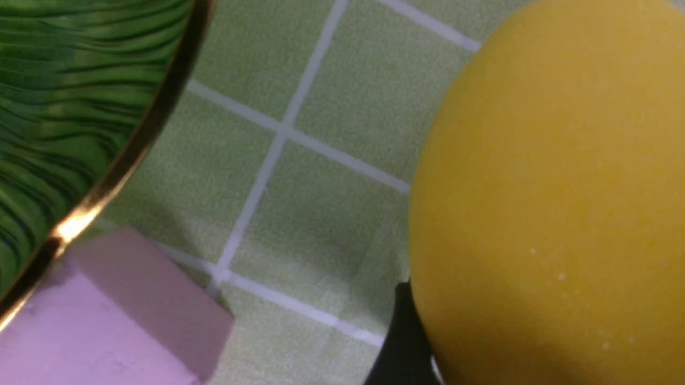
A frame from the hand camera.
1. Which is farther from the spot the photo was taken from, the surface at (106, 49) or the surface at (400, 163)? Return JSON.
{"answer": "surface at (400, 163)"}
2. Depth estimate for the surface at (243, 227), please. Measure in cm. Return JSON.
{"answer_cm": 13.4}
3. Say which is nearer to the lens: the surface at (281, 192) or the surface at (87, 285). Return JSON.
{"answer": "surface at (87, 285)"}
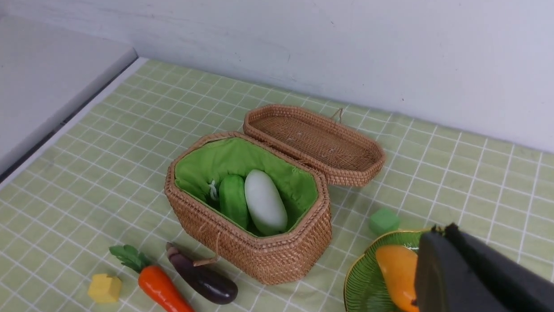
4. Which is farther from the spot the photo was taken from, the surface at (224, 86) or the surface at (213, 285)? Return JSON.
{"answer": "surface at (224, 86)"}
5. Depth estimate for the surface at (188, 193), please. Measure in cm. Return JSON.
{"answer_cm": 63.7}
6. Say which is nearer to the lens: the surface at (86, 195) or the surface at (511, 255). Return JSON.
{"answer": "surface at (511, 255)"}
